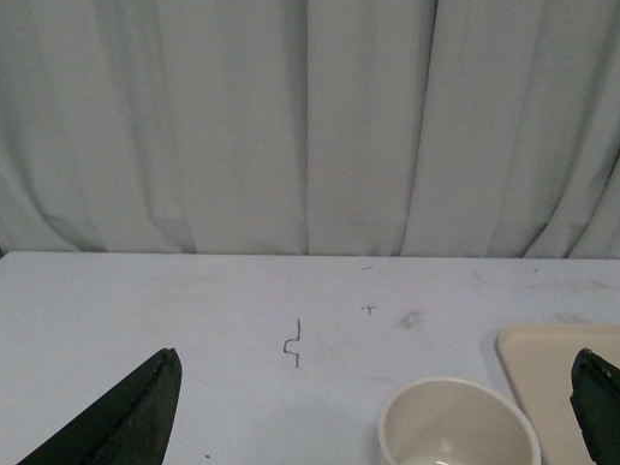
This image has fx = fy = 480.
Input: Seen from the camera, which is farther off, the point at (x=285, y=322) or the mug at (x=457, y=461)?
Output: The point at (x=285, y=322)
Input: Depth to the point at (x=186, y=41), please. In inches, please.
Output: About 18.1 inches
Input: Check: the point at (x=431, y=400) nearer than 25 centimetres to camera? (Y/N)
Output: N
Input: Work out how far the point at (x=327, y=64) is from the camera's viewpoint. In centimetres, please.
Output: About 46.3 centimetres
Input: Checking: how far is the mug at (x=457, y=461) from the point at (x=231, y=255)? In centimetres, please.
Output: About 36.9 centimetres
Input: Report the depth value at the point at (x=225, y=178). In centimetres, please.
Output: About 54.0 centimetres
